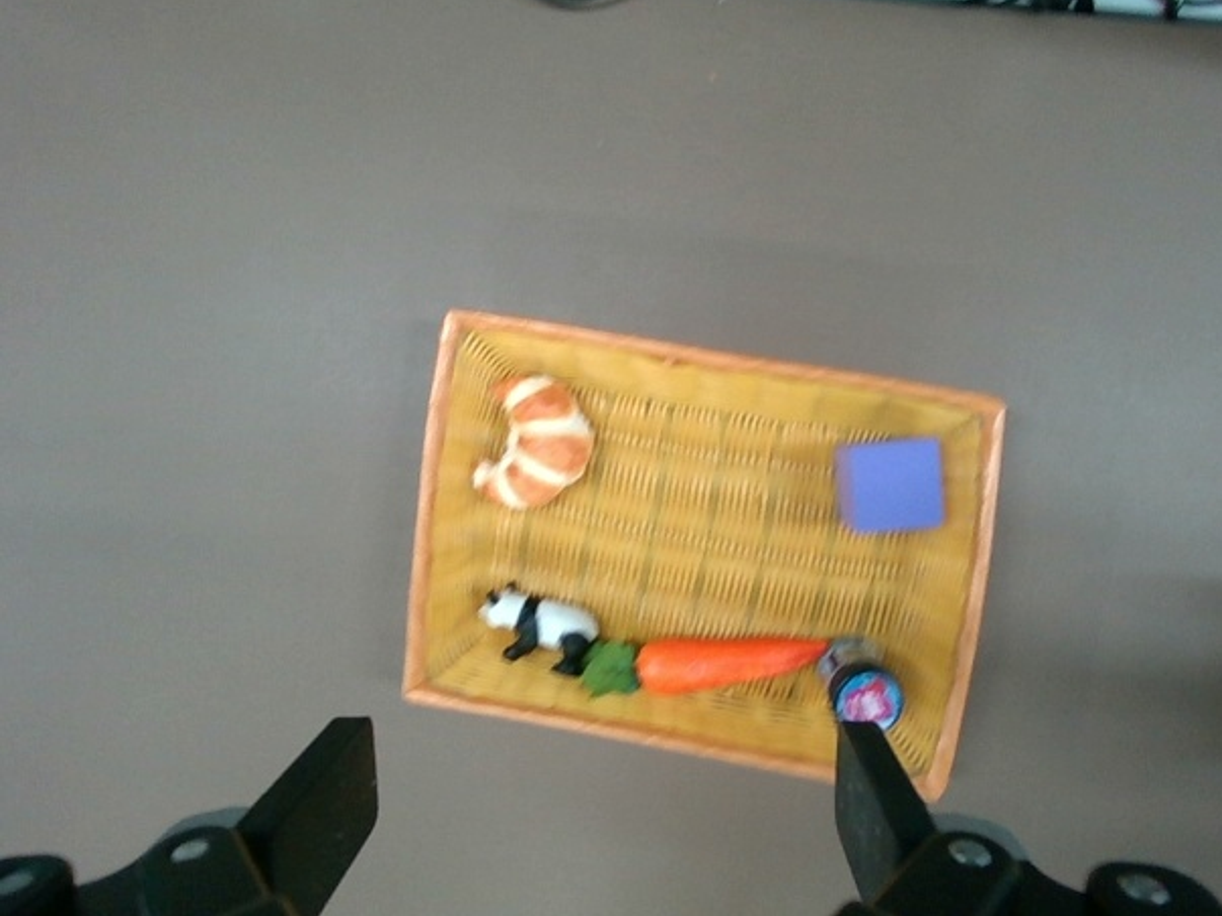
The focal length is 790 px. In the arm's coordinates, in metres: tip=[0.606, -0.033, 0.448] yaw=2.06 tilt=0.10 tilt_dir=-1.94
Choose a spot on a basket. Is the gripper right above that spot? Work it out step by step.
Basket: at (700, 527)
Going straight down, the gripper lands at: (680, 542)
Offset right in the image ≈ 0.015 m
Offset up in the image ≈ 0.011 m
Image right, in the arm's axes = (cos(yaw), sin(yaw)) = (cos(2.06), sin(2.06)) = (-0.470, 0.883)
Image up, in the arm's axes = (-sin(yaw), cos(yaw)) = (-0.883, -0.470)
Move = offset right × image right + offset up × image up = 0.015 × (-0.470, 0.883) + 0.011 × (-0.883, -0.470) = (-0.017, 0.008) m
Target = tip + move = (0.606, -0.033) + (-0.017, 0.008) = (0.589, -0.025) m
Length of the move = √((-0.017)² + 0.008²) = 0.019 m
Lined up (within 0.02 m)? 0.019 < 0.02, so yes
